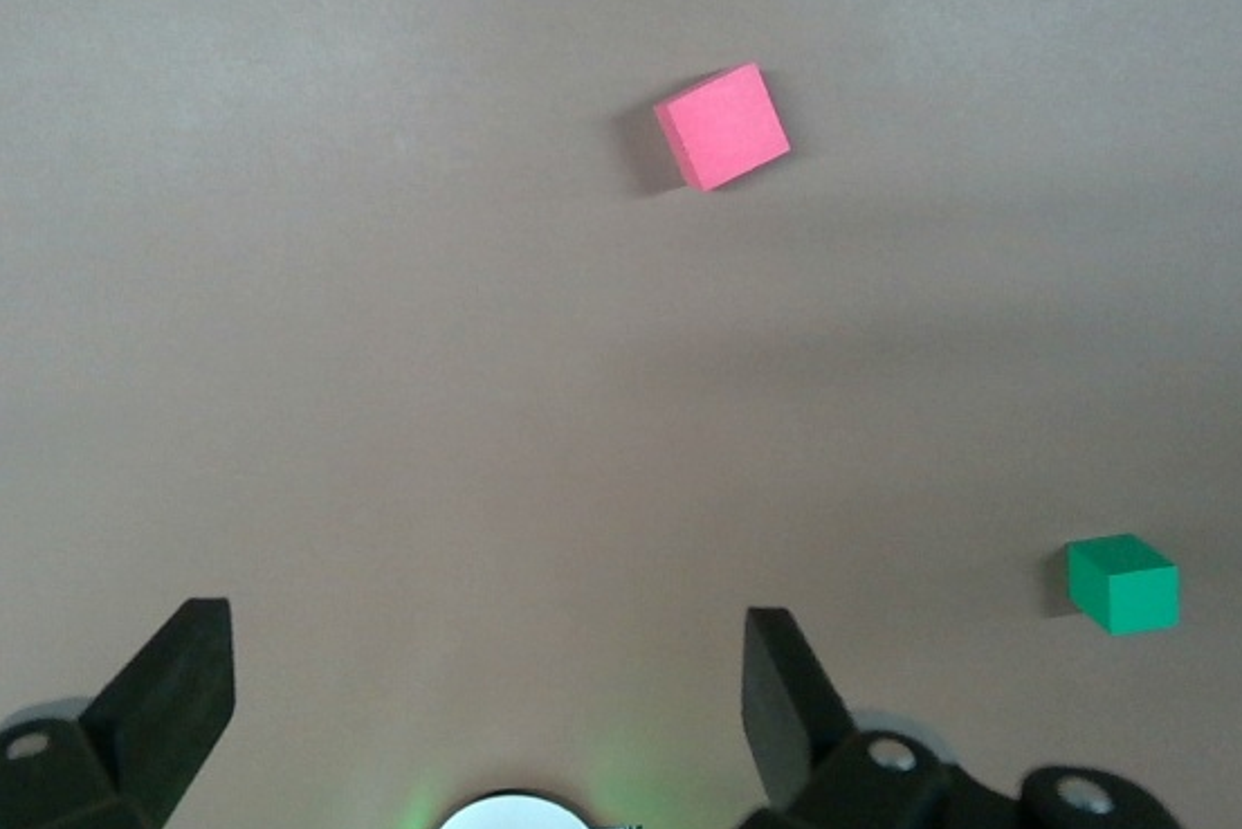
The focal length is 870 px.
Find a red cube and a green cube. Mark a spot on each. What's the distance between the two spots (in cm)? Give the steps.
Red cube: pixel (722, 124), depth ≈ 53.3 cm
Green cube: pixel (1121, 582), depth ≈ 61.7 cm
Offset across the image ≈ 43.2 cm
Depth offset = 61.7 - 53.3 = 8.4 cm
Total distance = √(offset across the image² + depth offset²) = √(43.2² + 8.4²) = 44.0 cm
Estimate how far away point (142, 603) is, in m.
0.670
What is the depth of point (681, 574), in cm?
66.7
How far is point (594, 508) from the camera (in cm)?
65.5
